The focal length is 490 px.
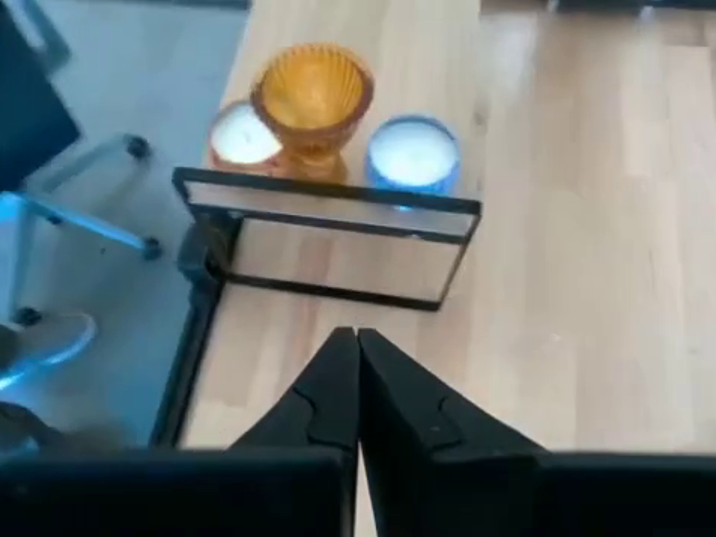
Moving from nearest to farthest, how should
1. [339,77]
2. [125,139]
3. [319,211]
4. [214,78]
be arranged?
[339,77] → [319,211] → [125,139] → [214,78]

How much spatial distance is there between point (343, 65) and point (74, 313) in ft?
4.25

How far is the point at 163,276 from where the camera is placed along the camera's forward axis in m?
1.35

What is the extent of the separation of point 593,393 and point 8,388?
4.596 ft

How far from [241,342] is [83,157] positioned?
1.27 m

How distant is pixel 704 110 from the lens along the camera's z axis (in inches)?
22.01

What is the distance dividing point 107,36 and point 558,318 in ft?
6.25

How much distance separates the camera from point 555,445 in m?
0.42

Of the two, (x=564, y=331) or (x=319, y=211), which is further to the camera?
(x=564, y=331)

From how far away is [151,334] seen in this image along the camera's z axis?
1.29 meters

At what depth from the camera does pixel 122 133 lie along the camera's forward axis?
5.005 ft

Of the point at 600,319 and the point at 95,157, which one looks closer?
the point at 600,319

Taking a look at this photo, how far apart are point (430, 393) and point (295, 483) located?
4.4 centimetres

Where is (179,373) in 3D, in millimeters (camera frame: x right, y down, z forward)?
(-165, 97, 437)

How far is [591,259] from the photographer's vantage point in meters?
0.49

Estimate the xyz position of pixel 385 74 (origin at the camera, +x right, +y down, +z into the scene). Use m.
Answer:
(0.021, -0.154, 0.389)

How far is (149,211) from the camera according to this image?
56.22 inches

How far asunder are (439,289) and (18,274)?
1283 millimetres

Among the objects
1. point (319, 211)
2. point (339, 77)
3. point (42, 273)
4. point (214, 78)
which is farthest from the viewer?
point (214, 78)

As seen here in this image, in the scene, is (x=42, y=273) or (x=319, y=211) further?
(x=42, y=273)

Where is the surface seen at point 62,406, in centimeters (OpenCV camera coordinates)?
(-77.4, 36.3, 120.3)

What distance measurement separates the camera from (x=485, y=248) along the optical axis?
19.40 inches

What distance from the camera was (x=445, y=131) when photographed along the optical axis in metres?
0.33
